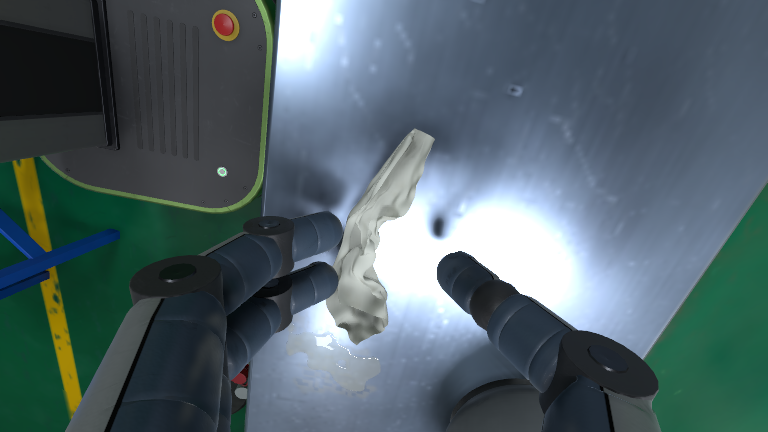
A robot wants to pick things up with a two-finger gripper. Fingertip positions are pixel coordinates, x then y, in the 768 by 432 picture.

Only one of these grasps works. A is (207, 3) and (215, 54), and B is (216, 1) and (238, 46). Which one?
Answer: B

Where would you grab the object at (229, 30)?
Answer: [[222, 42], [229, 7]]

